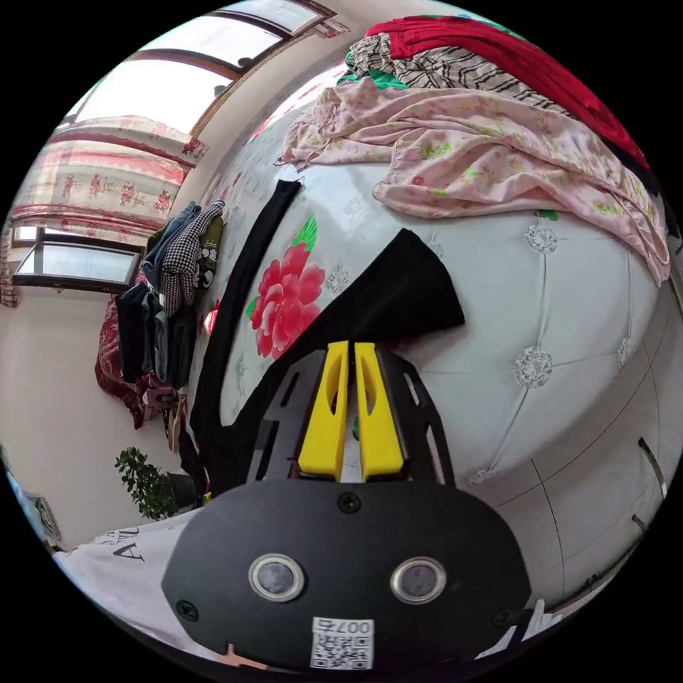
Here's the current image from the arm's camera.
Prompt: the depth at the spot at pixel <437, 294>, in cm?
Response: 16.0 cm.

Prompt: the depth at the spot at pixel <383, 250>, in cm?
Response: 19.9 cm.

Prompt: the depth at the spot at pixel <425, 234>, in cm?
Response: 18.2 cm.

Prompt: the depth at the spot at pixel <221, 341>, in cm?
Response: 45.2 cm.

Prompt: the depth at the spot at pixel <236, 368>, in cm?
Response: 41.6 cm.

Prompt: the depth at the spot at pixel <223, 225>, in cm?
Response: 61.1 cm.

